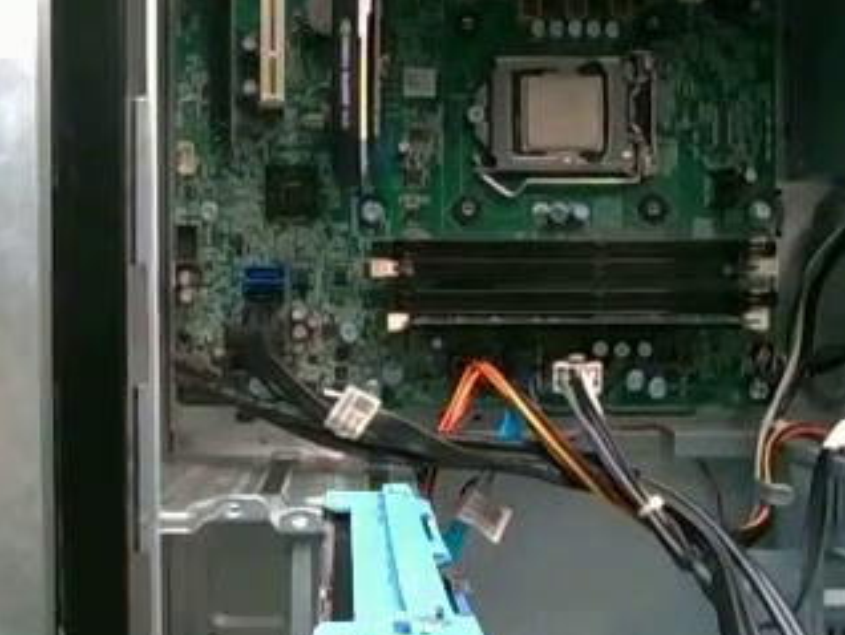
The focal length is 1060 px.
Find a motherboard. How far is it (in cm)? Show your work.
Pixel: (474, 59)
Opposite edges: (176, 107), (771, 107)
Size in pixels = 771 - 176 = 595 px
Actual size ≈ 24.1 cm
Depth = focal length · actual size / size in pixels = 1060 · 24.1 / 595 = 42.9 cm
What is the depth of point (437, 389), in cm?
42.6
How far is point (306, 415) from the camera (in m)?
0.369
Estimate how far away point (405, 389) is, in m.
0.426
